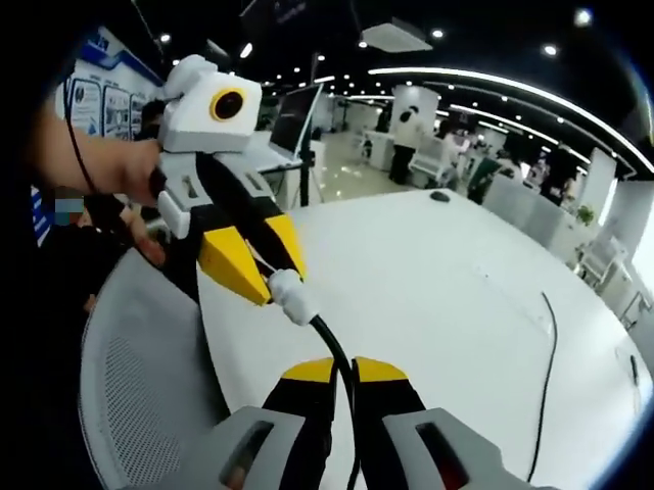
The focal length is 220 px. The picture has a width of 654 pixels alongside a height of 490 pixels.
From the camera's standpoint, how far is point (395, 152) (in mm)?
3057

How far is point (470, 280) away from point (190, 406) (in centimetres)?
58.7

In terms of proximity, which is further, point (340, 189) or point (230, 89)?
point (340, 189)

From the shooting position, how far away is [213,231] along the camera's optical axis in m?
0.102

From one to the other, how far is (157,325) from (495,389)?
0.515 m

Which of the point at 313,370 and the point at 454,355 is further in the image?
the point at 454,355

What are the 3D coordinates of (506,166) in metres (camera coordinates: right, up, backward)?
(1.900, 0.964, -1.714)

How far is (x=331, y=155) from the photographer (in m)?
4.425

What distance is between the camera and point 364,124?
478.8 cm

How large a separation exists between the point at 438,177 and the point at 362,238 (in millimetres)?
2427

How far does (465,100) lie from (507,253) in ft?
19.050

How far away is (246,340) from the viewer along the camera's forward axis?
0.288 meters

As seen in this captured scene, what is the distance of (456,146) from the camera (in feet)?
7.971

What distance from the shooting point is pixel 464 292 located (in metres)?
0.409

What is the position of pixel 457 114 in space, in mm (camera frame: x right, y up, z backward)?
(1781, 2035, -2328)

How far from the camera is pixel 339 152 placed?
14.906 feet

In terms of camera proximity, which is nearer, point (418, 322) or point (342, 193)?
point (418, 322)

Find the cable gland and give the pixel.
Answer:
[288, 294]
